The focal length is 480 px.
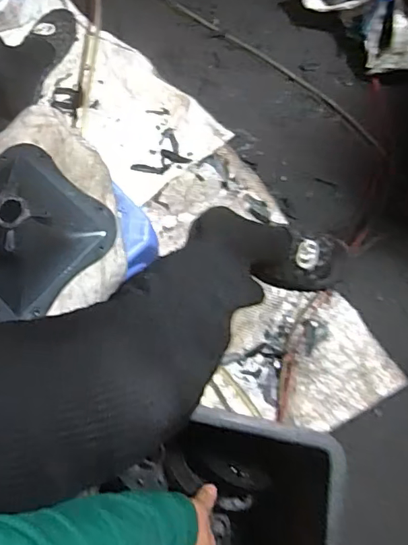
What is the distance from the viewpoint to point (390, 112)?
1001 millimetres

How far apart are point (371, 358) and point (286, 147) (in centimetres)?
38.2

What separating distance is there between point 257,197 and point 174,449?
455mm

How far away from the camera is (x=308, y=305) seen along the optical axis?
0.894 m

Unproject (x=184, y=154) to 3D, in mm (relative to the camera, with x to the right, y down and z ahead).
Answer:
(-42, -227, 889)

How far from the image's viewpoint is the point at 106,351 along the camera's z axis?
0.445 meters

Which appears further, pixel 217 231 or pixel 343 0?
pixel 343 0

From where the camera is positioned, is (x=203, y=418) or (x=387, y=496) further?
(x=387, y=496)

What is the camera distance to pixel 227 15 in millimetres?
983

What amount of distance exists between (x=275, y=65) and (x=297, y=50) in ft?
0.187

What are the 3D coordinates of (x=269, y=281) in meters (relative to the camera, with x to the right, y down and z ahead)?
(0.097, 0.004, 0.872)

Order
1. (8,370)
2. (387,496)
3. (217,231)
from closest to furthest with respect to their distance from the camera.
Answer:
(8,370) → (217,231) → (387,496)

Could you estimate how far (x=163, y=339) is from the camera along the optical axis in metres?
0.455

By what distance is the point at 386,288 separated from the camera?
944mm

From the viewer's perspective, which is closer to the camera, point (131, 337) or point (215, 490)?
point (131, 337)

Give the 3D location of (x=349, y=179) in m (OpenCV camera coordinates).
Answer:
(0.252, -0.185, 0.954)

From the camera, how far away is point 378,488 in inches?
36.44

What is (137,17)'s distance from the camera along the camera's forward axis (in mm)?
954

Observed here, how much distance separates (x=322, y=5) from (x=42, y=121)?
0.680 meters

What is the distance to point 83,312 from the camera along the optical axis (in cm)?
46.0

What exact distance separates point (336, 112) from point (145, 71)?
0.375 metres

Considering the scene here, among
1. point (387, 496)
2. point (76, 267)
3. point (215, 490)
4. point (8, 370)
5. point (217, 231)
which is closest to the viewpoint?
point (8, 370)

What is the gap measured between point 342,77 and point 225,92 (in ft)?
0.792
